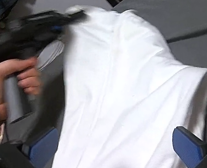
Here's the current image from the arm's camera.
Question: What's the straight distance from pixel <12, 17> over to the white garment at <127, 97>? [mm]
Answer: about 1594 mm

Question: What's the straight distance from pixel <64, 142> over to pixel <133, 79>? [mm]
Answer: about 150 mm

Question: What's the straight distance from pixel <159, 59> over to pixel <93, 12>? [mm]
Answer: about 188 mm

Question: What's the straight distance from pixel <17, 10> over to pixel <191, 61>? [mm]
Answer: about 1610 mm

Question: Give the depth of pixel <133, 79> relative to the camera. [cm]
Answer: about 28.0 cm

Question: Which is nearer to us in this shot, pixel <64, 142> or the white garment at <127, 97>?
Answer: the white garment at <127, 97>

